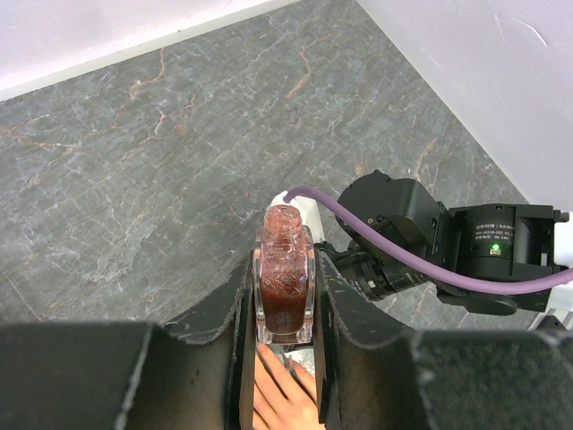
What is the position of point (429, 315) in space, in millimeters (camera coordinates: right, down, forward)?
(204, 147, 517)

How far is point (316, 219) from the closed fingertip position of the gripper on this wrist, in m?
0.216

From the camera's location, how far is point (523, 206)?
266 millimetres

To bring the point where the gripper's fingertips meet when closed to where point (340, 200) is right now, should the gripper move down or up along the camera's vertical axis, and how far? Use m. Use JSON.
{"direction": "up", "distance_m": 0.033}

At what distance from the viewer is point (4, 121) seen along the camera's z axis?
0.439 meters

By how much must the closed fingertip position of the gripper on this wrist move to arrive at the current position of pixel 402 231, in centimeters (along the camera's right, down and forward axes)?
(8.5, -0.7, 11.4)

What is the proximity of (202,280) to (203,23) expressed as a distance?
430mm

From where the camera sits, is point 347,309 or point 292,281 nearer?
point 347,309

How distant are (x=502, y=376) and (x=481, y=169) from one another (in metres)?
0.714

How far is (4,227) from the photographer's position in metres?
0.399

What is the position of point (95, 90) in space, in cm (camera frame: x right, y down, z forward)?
(-27.6, -17.6, 48.7)

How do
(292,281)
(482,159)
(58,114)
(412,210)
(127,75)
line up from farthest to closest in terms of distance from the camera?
1. (482,159)
2. (127,75)
3. (58,114)
4. (412,210)
5. (292,281)

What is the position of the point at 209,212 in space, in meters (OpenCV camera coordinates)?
(-0.112, -0.005, 0.474)

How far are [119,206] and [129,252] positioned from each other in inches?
2.43

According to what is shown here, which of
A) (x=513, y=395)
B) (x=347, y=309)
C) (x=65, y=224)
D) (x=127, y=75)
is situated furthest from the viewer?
(x=127, y=75)

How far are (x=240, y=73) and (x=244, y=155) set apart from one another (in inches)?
6.01

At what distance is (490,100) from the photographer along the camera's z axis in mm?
666

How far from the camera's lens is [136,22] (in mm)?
516

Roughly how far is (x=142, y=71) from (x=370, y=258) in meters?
0.436

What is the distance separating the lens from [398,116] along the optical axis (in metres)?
0.638

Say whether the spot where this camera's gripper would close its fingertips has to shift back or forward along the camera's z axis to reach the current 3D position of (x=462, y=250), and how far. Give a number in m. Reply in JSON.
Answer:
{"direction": "forward", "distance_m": 0.129}

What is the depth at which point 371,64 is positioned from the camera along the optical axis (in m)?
0.664

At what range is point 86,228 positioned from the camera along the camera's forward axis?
424 millimetres

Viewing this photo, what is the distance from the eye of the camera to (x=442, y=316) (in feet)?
1.718

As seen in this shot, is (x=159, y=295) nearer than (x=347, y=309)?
No

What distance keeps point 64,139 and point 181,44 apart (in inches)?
9.29

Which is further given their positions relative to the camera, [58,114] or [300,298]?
[58,114]
